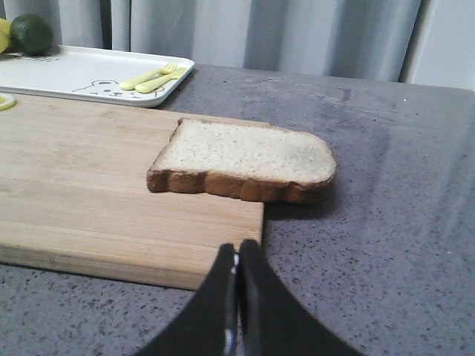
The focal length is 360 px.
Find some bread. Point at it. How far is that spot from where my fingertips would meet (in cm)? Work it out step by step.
Where the fingertips would meet: pixel (244, 269), depth ~ 11.7 cm
Bread: pixel (245, 159), depth ~ 28.6 cm
Ahead = object depth - fingertip depth = 28.6 - 11.7 = 16.9 cm
Right of the fingertips ~ 0.5 cm
Down from the fingertips ~ -4.0 cm
Straight-line distance = sqrt(ahead**2 + right**2 + down**2) = sqrt(16.9**2 + 0.5**2 + (-4.0)**2) = 17.4 cm
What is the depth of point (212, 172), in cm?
26.3
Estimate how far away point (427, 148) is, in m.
0.418
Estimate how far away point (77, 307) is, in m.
0.191
